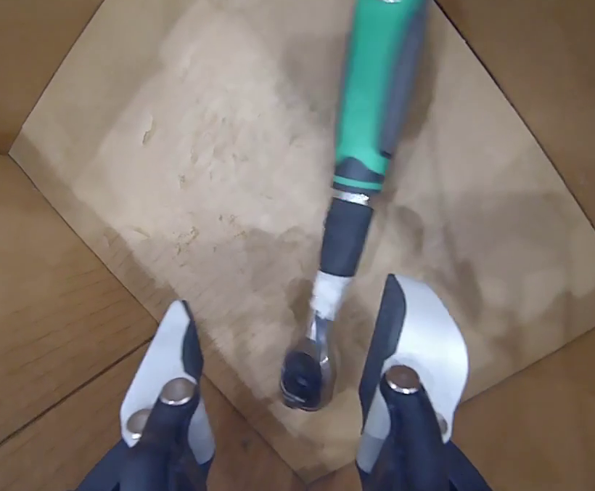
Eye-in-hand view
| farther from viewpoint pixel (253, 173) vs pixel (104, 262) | pixel (104, 262) |
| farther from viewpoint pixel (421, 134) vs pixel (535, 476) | pixel (421, 134) |
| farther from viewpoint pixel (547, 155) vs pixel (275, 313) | pixel (275, 313) |
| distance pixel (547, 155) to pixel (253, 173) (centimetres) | 13.8 |
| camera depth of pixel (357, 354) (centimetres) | 19.6 |
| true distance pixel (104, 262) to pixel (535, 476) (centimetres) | 24.2 |
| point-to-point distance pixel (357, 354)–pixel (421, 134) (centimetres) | 12.0 |
